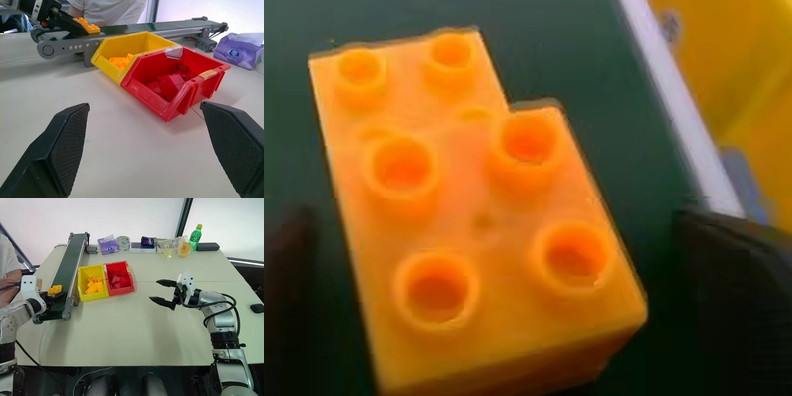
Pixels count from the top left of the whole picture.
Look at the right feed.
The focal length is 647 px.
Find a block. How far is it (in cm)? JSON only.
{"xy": [465, 254], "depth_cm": 8.5}
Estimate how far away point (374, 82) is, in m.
0.102
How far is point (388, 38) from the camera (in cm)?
12.5
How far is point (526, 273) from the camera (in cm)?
8.3
